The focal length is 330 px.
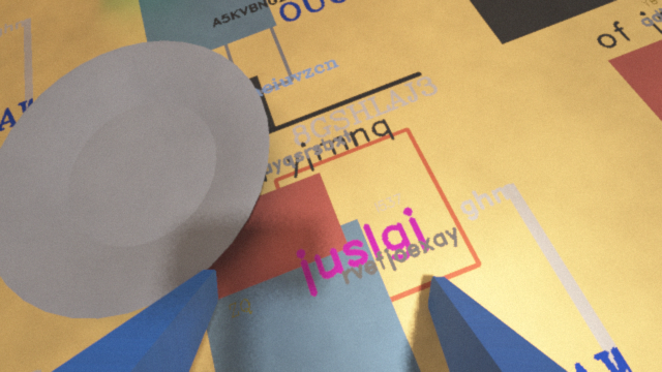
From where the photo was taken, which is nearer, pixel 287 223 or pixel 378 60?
pixel 287 223

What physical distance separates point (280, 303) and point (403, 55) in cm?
15.5

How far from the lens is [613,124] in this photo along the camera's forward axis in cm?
16.6

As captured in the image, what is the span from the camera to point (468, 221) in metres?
0.157

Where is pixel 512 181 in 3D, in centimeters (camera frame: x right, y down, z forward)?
(9.0, -0.2, 16.2)

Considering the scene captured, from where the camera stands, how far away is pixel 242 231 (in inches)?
6.63

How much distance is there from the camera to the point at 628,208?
151 millimetres

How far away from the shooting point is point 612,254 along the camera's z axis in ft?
0.477

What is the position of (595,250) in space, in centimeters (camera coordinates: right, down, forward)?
(11.9, 2.9, 14.7)

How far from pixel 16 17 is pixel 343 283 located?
0.312 metres

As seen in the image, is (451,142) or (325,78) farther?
(325,78)

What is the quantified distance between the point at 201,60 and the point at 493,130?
168 mm

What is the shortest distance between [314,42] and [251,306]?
15.8 centimetres

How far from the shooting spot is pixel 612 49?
0.180 metres

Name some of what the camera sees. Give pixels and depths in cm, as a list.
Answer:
- plate (128, 178): 18.2 cm

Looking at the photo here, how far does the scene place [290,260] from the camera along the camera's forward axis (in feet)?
0.527

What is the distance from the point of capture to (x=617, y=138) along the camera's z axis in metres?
0.163

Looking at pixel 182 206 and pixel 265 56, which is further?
pixel 265 56
